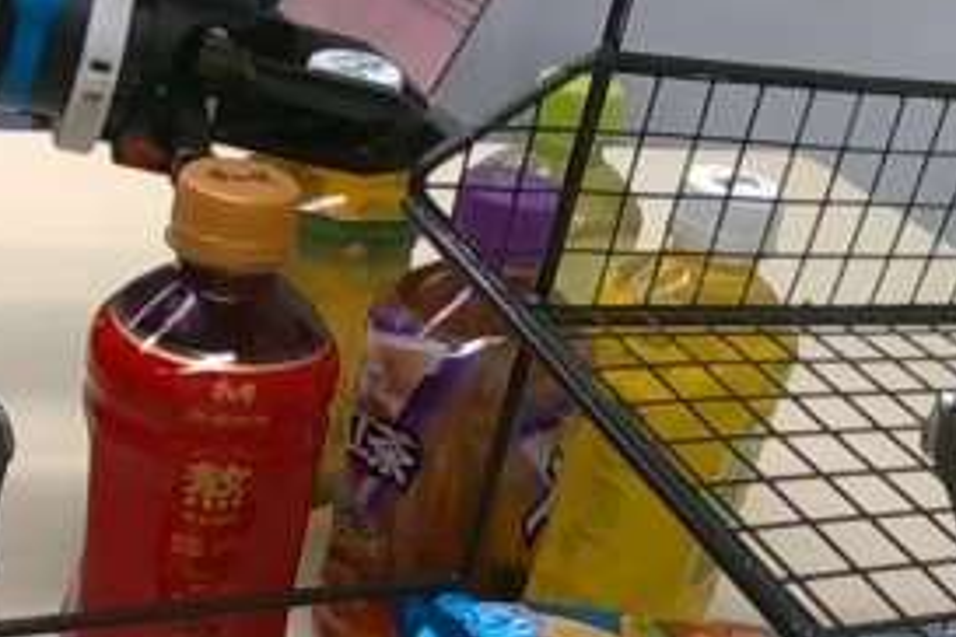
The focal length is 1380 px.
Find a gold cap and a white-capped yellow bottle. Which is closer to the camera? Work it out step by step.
Gold cap: pixel (232, 201), depth ≈ 31.5 cm
White-capped yellow bottle: pixel (705, 365), depth ≈ 36.1 cm
Comparison: 31.5 < 36.1
Closer: gold cap
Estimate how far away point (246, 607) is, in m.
0.302
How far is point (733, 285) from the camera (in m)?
0.370
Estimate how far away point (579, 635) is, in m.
0.299
